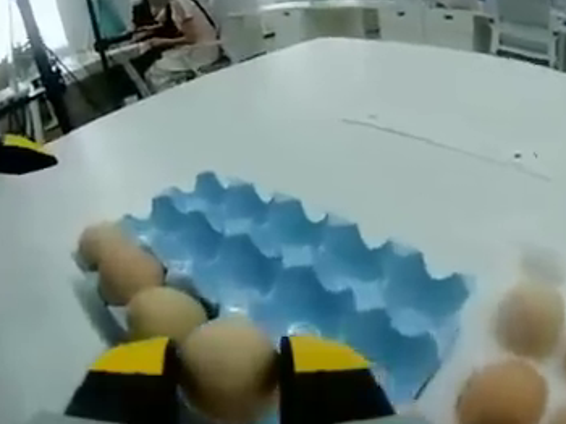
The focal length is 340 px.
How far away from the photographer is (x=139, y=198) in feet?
1.094

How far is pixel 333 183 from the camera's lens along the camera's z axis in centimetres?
31.9

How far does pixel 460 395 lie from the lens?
0.117m

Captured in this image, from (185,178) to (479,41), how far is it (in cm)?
248.5

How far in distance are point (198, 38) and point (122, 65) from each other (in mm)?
585

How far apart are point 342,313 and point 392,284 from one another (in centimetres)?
3.8

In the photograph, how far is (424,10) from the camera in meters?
2.006

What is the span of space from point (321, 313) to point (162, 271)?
0.095 m

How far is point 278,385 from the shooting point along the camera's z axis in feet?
0.351

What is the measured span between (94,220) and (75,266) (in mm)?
68

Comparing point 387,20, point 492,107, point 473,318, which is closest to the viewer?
point 473,318

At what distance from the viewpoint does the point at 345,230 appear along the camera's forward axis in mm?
218

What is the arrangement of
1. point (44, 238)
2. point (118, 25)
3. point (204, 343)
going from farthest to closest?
point (118, 25), point (44, 238), point (204, 343)

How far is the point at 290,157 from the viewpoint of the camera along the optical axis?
371mm

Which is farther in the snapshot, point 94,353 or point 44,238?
point 44,238

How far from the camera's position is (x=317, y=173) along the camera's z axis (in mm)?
336

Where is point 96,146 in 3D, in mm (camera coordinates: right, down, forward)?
(-297, -102, 477)

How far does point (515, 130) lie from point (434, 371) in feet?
1.253

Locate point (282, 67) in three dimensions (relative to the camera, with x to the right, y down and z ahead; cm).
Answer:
(0.5, -32.8, 72.5)

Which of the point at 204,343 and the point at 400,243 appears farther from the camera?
the point at 400,243

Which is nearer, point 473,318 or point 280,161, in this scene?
point 473,318

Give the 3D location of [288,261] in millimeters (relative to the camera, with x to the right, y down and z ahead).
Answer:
(4, 28, 190)

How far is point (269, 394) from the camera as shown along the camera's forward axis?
0.344 feet
